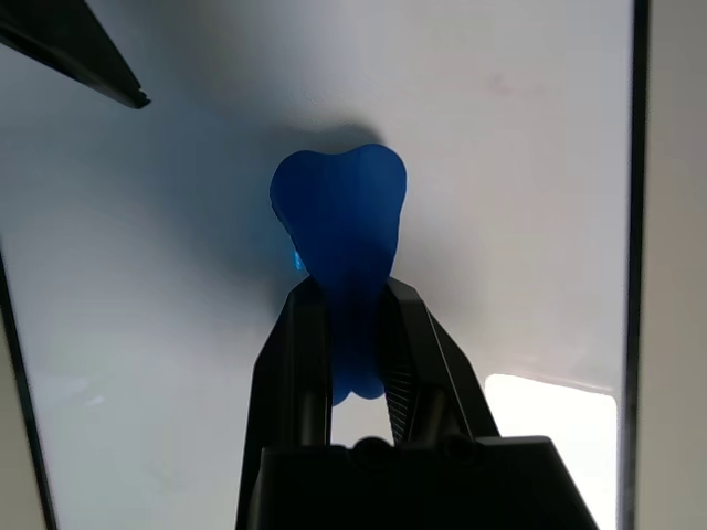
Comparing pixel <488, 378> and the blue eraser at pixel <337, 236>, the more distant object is pixel <488, 378>.
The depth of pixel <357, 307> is 12.8 centimetres.
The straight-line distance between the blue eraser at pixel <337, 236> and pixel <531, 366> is 10.8 centimetres.
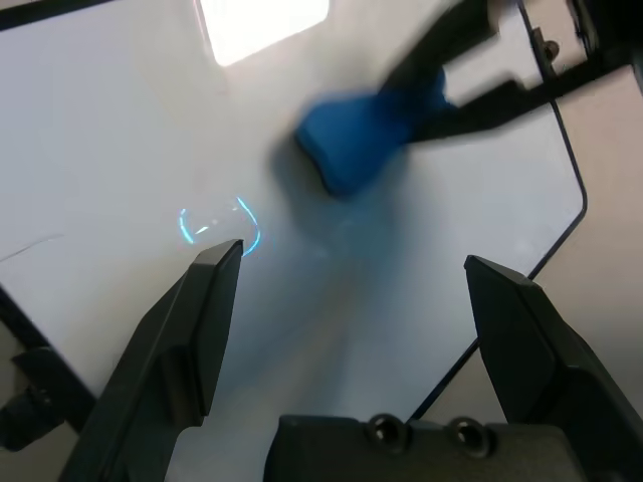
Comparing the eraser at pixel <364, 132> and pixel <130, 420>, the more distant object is the eraser at pixel <364, 132>.
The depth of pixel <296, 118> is 16.3 centimetres.
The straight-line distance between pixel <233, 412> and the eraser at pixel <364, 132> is 11.9 centimetres.
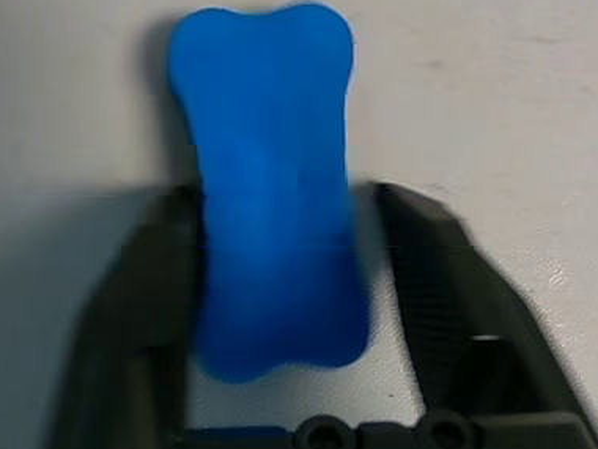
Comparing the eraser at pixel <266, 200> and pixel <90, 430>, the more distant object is the eraser at pixel <266, 200>.
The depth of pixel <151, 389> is 8.7 centimetres.
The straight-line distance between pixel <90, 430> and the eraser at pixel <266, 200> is 6.2 centimetres.
